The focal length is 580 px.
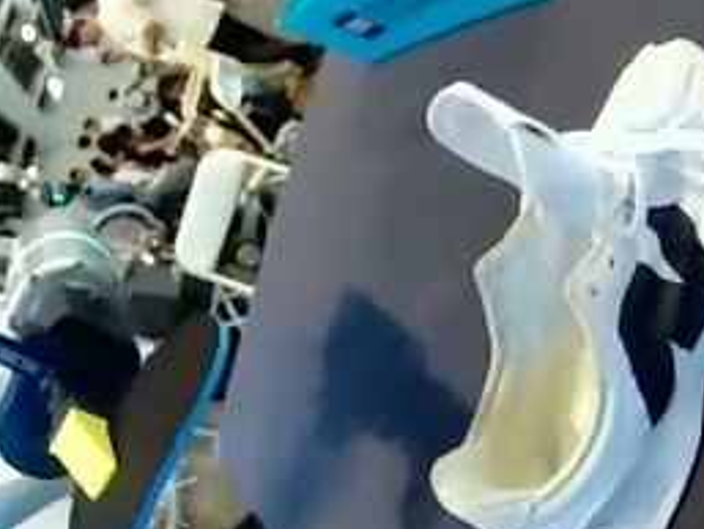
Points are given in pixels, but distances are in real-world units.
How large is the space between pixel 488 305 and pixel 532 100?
25.7 centimetres

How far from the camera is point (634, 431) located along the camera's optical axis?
221 mm

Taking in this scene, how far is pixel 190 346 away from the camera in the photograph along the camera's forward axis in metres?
0.23

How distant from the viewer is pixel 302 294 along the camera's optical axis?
0.78 m

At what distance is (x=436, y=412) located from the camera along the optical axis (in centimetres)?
45.1

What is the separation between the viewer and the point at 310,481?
60.8cm

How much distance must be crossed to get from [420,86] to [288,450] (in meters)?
0.46

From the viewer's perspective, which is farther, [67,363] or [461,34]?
[461,34]

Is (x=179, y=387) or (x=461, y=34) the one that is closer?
(x=179, y=387)

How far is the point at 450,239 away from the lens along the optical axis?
50.3cm

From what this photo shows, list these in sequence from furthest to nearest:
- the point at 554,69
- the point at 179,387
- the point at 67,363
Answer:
the point at 554,69, the point at 67,363, the point at 179,387

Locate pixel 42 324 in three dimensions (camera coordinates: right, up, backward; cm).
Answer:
(-18.0, -2.6, -30.3)

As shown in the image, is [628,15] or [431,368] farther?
[431,368]

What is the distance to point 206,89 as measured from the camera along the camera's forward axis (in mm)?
2543

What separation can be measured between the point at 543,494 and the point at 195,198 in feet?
5.84

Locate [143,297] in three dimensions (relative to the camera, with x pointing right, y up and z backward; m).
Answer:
(-0.950, -0.117, -2.535)

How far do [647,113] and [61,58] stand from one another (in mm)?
7932

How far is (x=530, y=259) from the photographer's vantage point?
0.27 metres

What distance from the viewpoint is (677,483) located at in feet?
0.79

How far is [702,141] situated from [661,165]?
28mm

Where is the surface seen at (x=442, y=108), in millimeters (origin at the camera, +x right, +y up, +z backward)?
(36, 66, -231)

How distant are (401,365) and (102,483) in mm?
330

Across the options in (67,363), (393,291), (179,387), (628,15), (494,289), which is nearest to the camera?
(179,387)
